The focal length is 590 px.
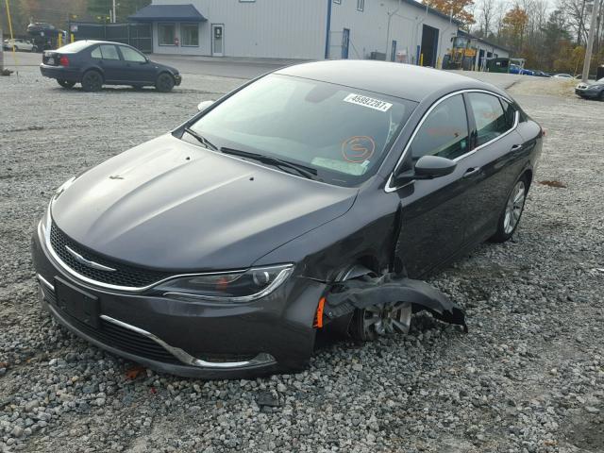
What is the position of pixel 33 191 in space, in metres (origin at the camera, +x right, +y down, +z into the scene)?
(-3.03, -0.40, 6.66)

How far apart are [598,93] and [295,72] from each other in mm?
26428

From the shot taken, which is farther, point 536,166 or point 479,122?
point 536,166

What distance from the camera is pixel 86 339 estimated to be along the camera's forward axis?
3119mm

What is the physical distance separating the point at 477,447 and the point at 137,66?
57.6ft

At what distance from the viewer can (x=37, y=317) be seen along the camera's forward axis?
374cm

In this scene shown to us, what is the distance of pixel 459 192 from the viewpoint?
14.5 ft

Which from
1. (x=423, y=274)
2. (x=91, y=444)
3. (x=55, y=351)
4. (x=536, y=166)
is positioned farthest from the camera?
(x=536, y=166)

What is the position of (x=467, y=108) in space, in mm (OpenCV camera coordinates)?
(1329, -950, 4742)

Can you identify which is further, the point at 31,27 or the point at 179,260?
the point at 31,27

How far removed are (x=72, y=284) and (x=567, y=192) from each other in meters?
7.39

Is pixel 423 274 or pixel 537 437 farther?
pixel 423 274

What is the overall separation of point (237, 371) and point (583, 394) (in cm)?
201

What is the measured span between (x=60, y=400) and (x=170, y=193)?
1245mm

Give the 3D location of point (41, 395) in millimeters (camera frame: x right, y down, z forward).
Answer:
(-1307, 852, 2973)

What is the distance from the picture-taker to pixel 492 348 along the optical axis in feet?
12.6

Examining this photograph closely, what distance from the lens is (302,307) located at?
119 inches

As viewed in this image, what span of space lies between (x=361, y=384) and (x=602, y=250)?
3.86m

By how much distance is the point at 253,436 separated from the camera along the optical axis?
2.80 metres

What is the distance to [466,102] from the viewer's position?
4758 mm

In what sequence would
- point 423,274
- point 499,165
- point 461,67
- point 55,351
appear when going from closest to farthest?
point 55,351, point 423,274, point 499,165, point 461,67

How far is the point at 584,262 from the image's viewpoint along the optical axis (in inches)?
221

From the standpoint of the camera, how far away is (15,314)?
377 cm
